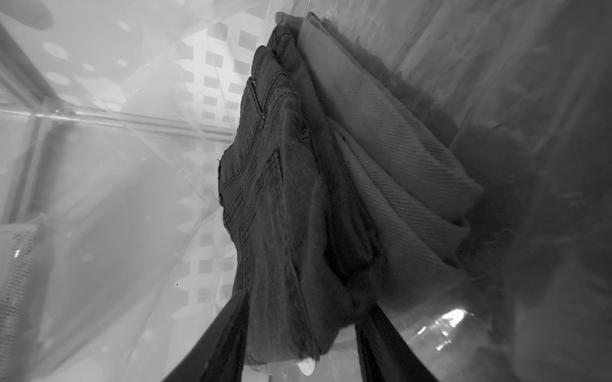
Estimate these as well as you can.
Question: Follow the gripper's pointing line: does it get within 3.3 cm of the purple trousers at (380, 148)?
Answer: no

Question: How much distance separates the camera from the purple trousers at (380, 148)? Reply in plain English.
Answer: 10.9 cm.

